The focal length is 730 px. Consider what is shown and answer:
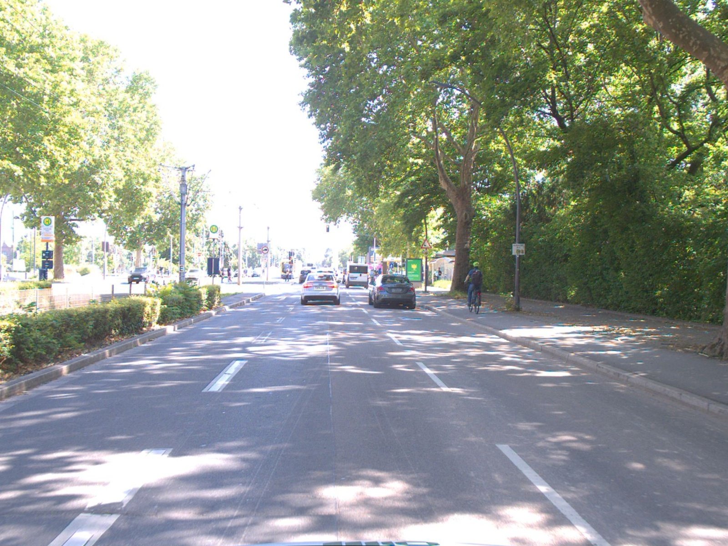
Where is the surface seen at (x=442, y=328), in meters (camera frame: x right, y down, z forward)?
(2.25, 1.54, 21.29)

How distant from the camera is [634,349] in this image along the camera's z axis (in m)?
14.6

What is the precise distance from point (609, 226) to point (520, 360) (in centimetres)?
1403

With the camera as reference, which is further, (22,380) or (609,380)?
(609,380)

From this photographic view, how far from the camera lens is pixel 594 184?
83.5 ft

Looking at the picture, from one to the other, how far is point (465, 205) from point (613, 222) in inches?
573

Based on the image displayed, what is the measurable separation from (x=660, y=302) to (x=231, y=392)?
18115mm

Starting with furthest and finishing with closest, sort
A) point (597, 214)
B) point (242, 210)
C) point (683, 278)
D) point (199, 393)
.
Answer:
point (242, 210)
point (597, 214)
point (683, 278)
point (199, 393)

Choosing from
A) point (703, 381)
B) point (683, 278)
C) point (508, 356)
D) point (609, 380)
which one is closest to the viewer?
point (703, 381)

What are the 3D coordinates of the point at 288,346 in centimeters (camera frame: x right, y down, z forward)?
(-158, 145, 1527)

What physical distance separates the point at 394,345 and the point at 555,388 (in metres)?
5.73

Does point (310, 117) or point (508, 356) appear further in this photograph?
point (310, 117)

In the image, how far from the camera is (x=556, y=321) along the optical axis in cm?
2295

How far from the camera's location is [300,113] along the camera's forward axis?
40.6 metres

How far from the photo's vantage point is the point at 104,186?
62449mm

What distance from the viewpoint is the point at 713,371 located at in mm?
11394

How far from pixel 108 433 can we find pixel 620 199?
20492 mm

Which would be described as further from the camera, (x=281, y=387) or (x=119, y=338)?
(x=119, y=338)

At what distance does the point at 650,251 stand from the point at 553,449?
18.5m

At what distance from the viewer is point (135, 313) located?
54.9ft

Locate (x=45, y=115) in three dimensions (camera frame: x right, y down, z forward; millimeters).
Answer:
(-17124, -8073, 38926)

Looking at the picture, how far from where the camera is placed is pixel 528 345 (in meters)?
16.9

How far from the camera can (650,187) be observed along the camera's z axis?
2332 cm
